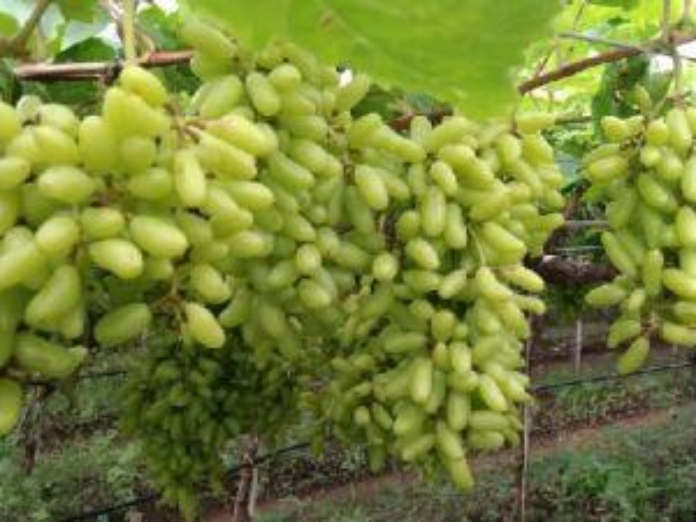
Find the distance between the grape bunch at 367,258 and the camera.
Answer: 0.882m, roughly.
